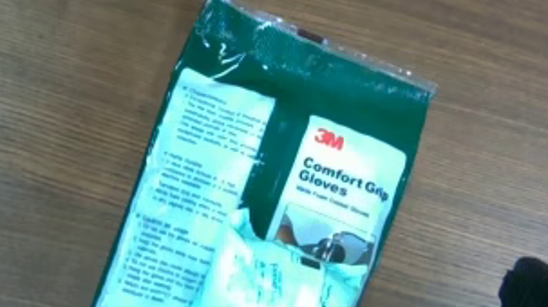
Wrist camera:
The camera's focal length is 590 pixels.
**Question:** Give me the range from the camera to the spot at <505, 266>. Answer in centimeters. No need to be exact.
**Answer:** About 35 cm

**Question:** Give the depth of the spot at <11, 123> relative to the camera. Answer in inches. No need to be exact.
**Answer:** About 11 in

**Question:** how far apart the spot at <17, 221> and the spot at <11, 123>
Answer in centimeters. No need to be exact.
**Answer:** About 5 cm

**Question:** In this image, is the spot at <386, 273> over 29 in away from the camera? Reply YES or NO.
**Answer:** NO

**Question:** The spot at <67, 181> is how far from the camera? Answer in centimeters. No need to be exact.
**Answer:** About 29 cm

